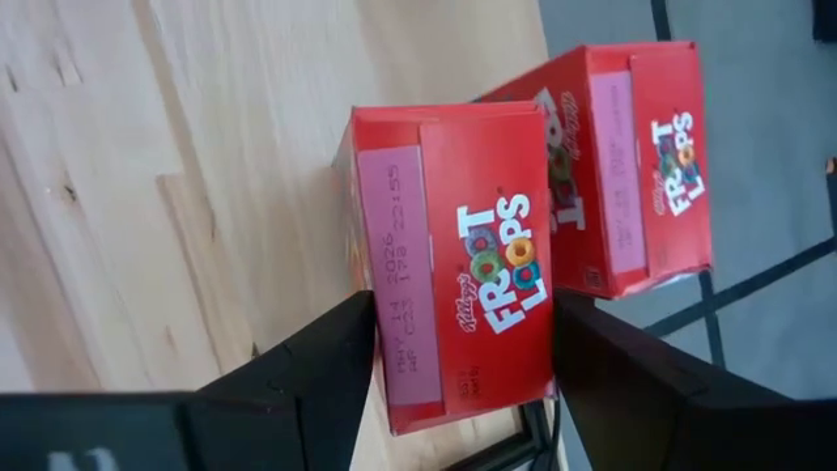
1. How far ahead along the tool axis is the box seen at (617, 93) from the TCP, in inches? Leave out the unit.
1
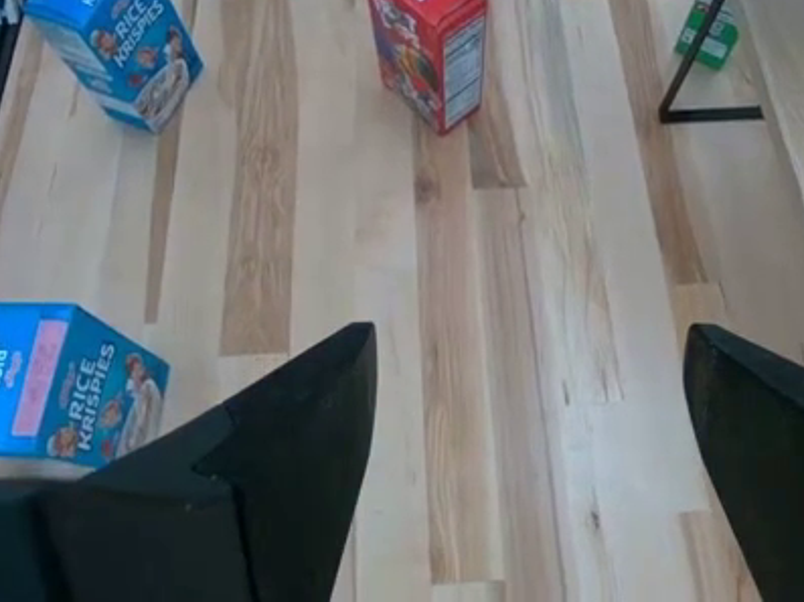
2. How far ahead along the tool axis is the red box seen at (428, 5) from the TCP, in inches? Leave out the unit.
13
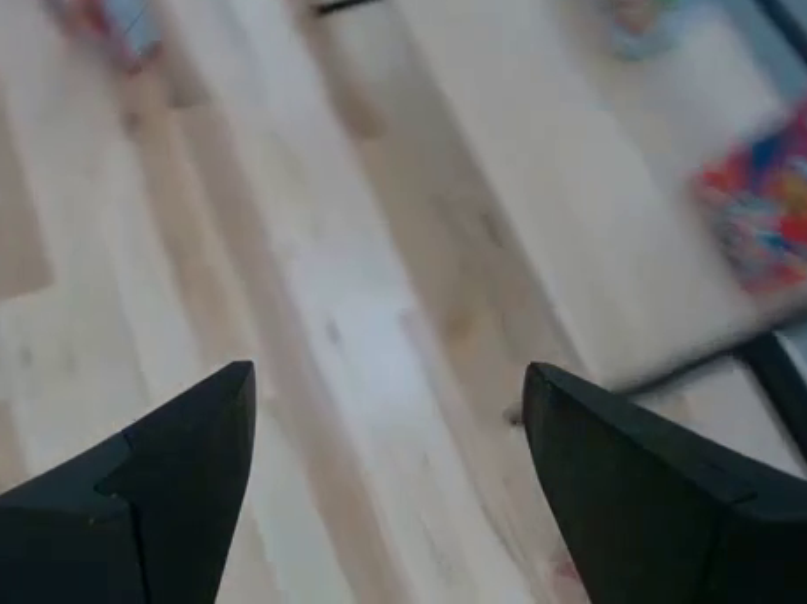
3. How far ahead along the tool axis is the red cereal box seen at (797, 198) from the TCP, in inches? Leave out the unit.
7
